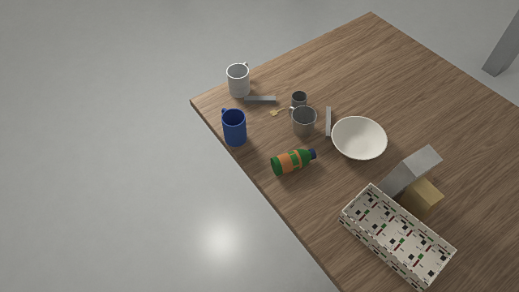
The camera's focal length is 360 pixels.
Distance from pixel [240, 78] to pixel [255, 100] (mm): 88
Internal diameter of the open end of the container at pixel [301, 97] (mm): 46
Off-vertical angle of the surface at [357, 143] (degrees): 90
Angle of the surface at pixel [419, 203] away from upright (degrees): 0
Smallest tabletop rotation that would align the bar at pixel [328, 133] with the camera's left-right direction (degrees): 83
